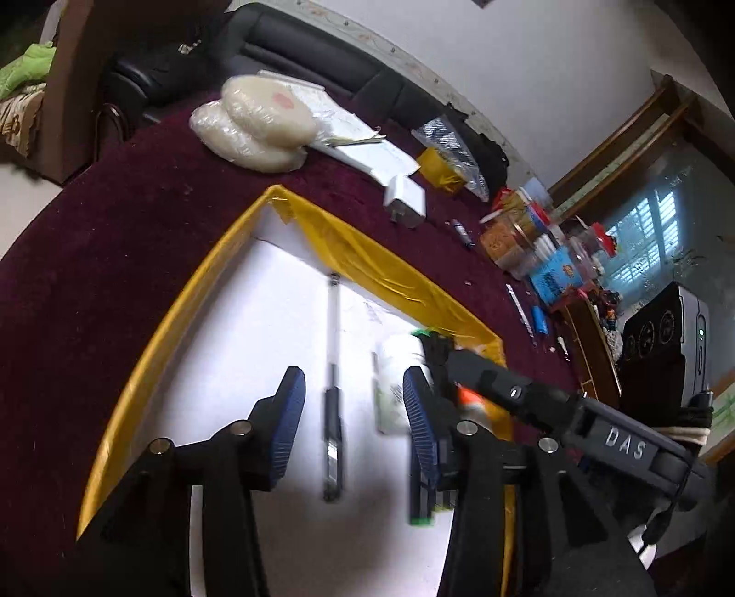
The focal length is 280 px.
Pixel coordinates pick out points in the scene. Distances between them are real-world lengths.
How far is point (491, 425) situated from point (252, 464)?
190 millimetres

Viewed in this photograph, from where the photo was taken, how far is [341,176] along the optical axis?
29.1 centimetres

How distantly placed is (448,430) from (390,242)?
0.224 metres

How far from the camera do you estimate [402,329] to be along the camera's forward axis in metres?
0.216

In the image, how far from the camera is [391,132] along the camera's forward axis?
1.729 ft

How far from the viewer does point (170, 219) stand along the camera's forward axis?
0.143m

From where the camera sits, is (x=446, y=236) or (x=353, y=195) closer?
(x=353, y=195)

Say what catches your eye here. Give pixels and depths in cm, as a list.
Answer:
- pen (333, 391): 14.9 cm

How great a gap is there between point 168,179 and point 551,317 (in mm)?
717

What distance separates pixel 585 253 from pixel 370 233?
1.515ft

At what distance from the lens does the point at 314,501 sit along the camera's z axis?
0.112m

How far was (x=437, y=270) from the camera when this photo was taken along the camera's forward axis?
0.308 meters

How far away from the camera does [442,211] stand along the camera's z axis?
43.4 centimetres

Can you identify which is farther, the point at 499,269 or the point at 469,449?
the point at 499,269

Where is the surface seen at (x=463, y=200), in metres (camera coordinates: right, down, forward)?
(0.238, -0.219, 0.553)

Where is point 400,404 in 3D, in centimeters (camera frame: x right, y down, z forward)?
(2.6, 5.7, 14.9)

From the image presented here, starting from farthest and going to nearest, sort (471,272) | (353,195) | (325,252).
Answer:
1. (471,272)
2. (353,195)
3. (325,252)

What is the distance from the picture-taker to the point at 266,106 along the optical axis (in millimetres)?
192
